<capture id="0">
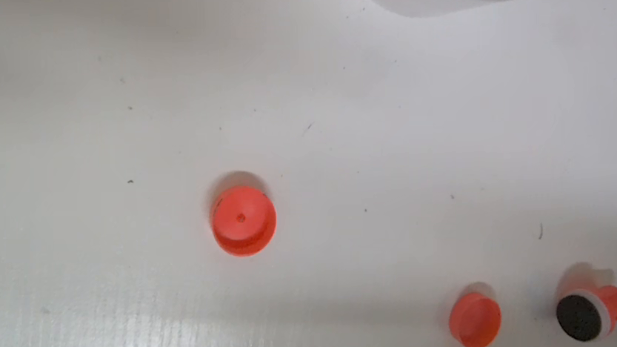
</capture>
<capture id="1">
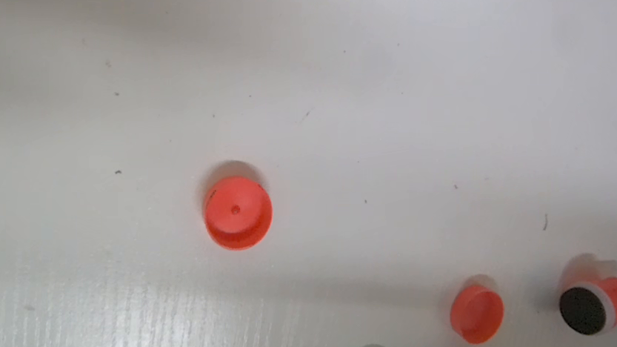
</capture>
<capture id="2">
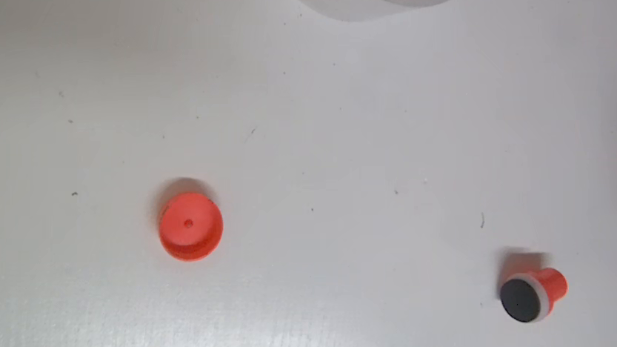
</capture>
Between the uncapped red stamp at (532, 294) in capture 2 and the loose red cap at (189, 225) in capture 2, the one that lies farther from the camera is the uncapped red stamp.
